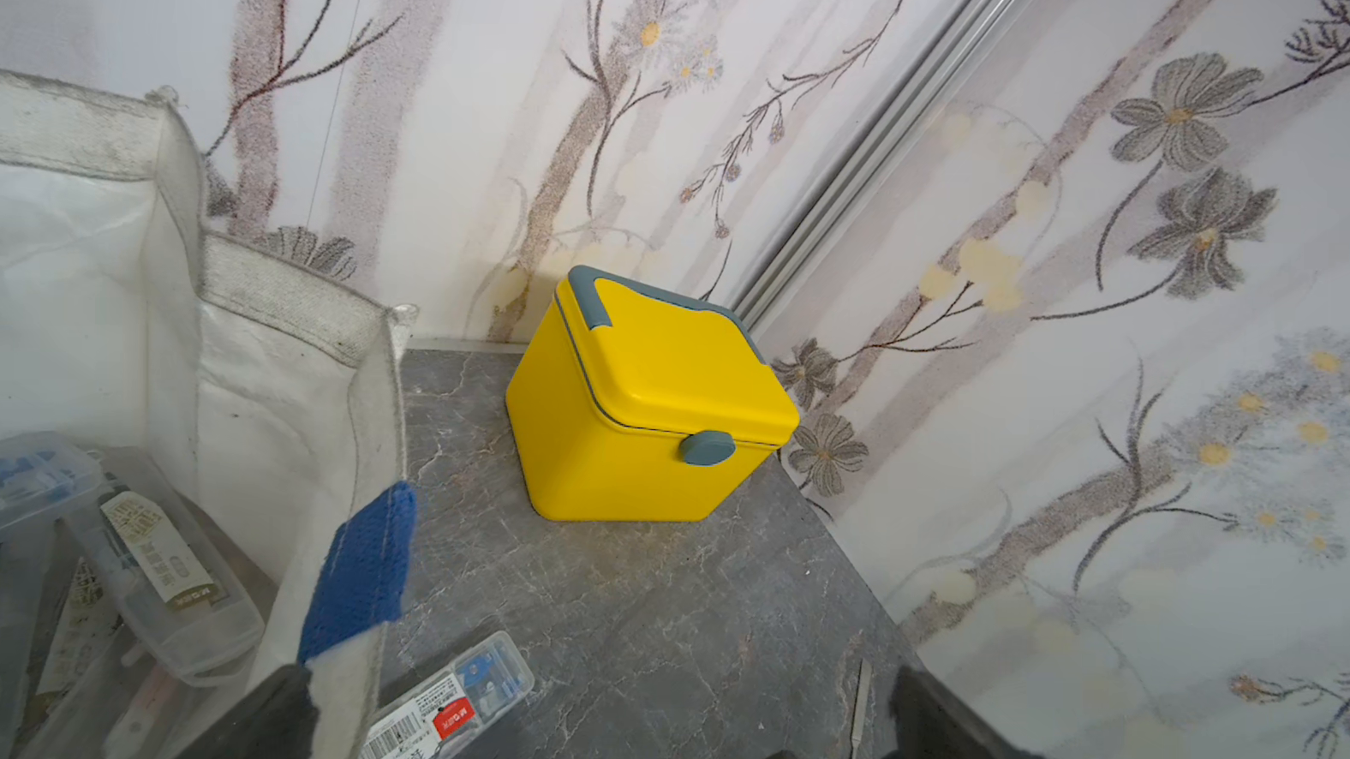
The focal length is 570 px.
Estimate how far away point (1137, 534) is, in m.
0.543
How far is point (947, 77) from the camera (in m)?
0.659
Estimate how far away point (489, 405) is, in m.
0.530
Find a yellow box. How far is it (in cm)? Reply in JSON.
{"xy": [648, 403], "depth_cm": 40.3}
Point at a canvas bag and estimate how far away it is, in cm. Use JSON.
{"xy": [105, 324], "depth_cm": 25.0}
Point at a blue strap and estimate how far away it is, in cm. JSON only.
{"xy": [368, 559], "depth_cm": 15.4}
